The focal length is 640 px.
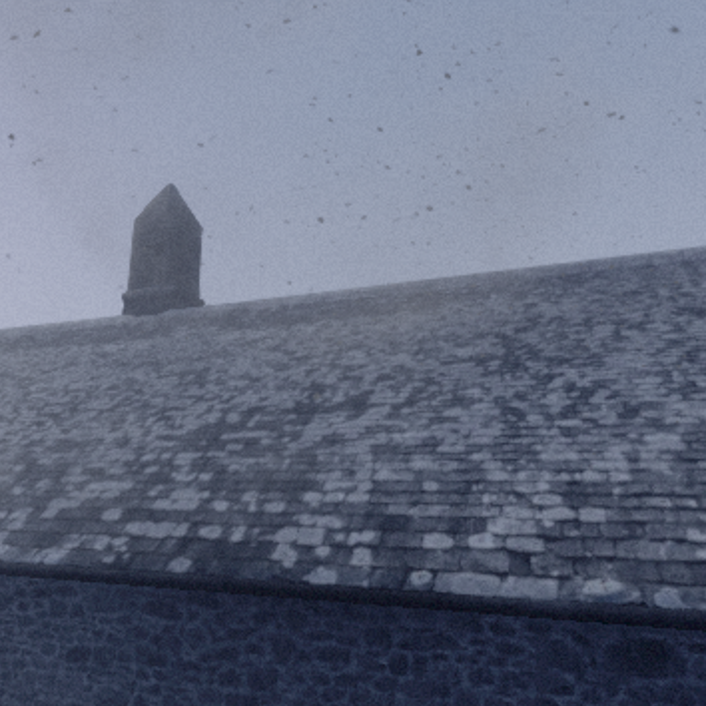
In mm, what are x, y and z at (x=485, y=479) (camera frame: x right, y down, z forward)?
(1715, 1696, 8528)

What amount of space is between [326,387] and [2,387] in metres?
8.95

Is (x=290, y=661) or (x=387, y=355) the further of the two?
(x=387, y=355)

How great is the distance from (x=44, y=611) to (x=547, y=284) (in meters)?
11.2

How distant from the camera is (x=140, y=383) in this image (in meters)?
13.9

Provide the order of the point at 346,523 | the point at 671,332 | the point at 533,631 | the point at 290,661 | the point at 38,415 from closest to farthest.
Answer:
the point at 533,631
the point at 290,661
the point at 346,523
the point at 671,332
the point at 38,415

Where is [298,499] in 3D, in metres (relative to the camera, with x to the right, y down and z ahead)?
(-0.80, 2.10, 8.92)

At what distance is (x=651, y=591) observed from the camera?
259 inches

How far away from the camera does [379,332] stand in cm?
1358

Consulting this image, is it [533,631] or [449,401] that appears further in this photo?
[449,401]

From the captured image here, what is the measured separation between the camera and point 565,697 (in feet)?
21.5

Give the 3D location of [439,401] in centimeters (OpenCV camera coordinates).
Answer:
(136, 82, 1045)

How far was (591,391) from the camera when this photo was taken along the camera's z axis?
32.1 feet

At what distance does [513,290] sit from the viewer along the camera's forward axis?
14.0 metres

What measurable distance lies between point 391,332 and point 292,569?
6.67m

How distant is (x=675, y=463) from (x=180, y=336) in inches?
464

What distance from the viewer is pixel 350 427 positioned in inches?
406

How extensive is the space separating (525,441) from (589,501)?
4.63ft

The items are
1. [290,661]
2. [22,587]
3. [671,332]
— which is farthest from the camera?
[671,332]

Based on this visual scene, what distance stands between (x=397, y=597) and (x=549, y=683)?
1.73 meters

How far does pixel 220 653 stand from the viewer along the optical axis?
7.77 m

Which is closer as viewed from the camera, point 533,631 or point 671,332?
point 533,631

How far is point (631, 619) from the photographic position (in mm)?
6420
